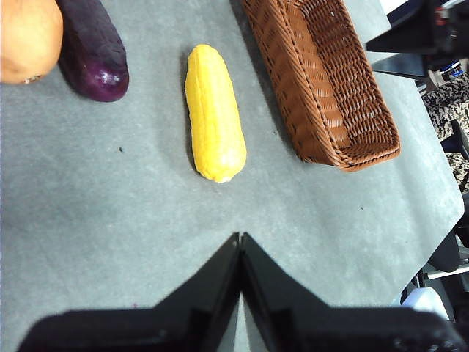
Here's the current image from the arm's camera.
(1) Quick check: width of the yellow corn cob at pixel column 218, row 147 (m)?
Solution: The yellow corn cob at pixel column 218, row 147: about 0.043 m.
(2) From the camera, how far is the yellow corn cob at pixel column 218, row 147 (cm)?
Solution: Maybe 27.3 cm.
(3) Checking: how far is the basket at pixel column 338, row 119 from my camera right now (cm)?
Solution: Its depth is about 48.8 cm.
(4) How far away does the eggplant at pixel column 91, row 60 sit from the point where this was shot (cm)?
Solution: It's roughly 22.1 cm from the lens.
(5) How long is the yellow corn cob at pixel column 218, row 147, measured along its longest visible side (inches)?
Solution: 5.2 in, roughly.
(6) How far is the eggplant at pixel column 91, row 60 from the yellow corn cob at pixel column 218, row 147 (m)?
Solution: Approximately 0.109 m.
